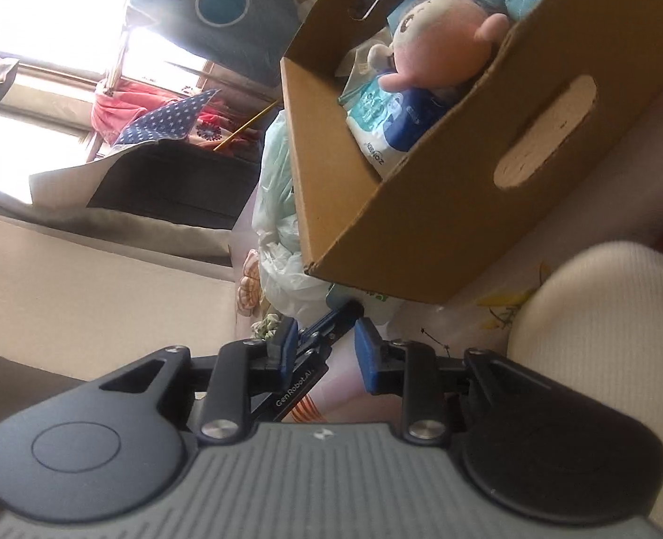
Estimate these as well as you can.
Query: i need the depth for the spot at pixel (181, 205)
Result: approximately 90.1 centimetres
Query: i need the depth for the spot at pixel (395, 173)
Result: approximately 15.2 centimetres
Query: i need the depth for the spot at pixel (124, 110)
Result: approximately 136.9 centimetres
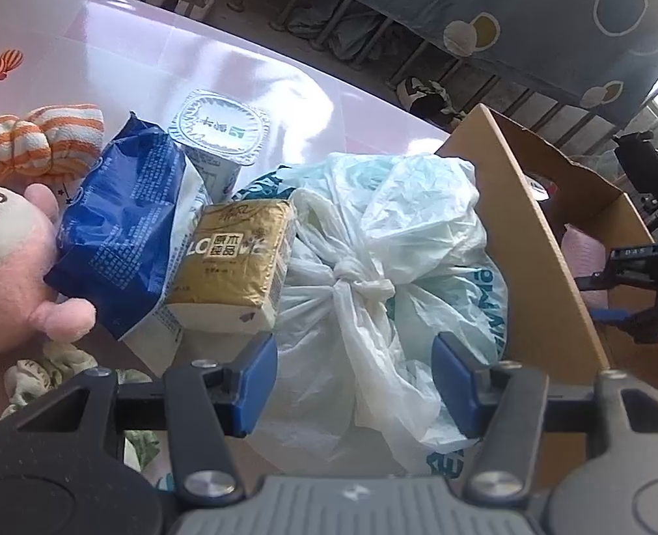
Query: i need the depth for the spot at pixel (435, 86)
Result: approximately 147.1 centimetres
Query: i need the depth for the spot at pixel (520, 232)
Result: approximately 34.0 centimetres
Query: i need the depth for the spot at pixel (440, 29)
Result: approximately 133.1 centimetres
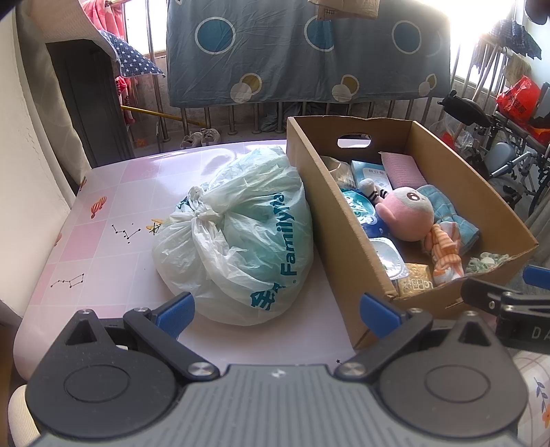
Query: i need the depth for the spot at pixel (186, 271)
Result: approximately 27.9 centimetres
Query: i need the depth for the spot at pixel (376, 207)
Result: approximately 33.1 centimetres
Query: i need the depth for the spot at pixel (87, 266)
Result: approximately 34.8 centimetres
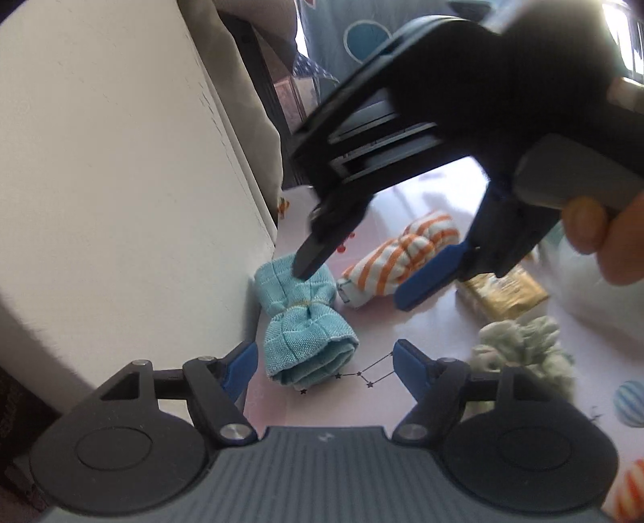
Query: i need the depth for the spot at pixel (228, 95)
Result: approximately 31.6 centimetres
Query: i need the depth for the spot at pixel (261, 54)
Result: approximately 57.8 centimetres
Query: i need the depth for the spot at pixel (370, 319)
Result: approximately 25.6 centimetres
